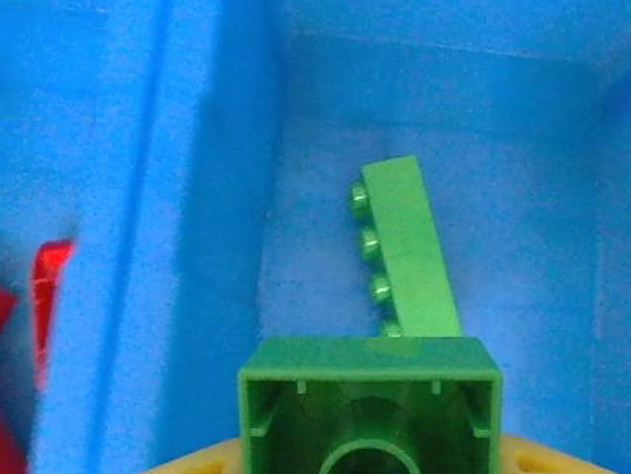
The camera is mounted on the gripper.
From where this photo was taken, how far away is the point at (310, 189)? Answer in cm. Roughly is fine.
It's about 24 centimeters away.
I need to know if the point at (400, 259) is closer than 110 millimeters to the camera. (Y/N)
N.
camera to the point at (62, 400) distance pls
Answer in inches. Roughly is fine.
5 inches.
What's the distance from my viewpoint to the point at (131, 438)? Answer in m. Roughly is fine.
That's 0.12 meters.
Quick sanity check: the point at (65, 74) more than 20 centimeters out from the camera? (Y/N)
Y.
